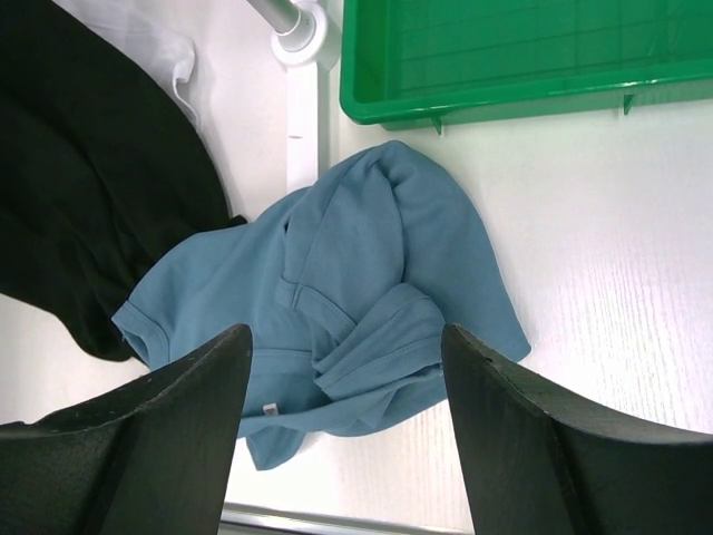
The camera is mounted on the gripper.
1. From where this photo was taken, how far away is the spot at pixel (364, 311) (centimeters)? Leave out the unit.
31.3
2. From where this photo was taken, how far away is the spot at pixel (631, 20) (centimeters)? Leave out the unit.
29.9
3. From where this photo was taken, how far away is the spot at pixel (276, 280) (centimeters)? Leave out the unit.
33.2
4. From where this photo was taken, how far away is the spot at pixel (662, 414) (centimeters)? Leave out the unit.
27.5
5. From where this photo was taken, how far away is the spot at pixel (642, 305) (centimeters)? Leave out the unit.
28.4
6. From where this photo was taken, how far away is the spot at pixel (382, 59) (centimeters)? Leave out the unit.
35.1
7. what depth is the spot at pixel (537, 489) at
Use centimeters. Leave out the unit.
7.3
